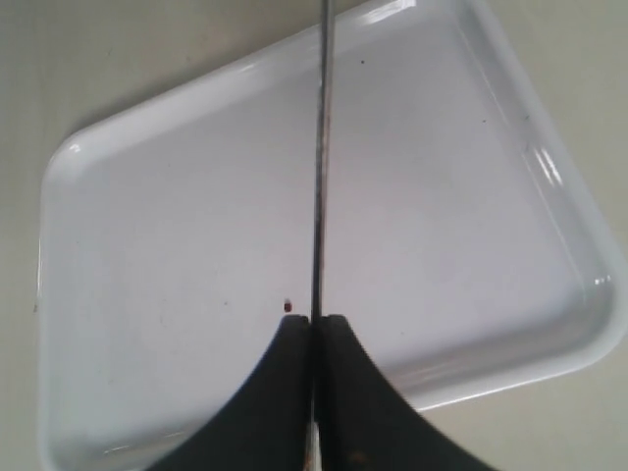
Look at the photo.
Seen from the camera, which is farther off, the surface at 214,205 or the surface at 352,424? surface at 214,205
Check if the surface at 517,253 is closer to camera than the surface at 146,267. Yes
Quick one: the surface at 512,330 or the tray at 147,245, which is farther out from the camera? tray at 147,245
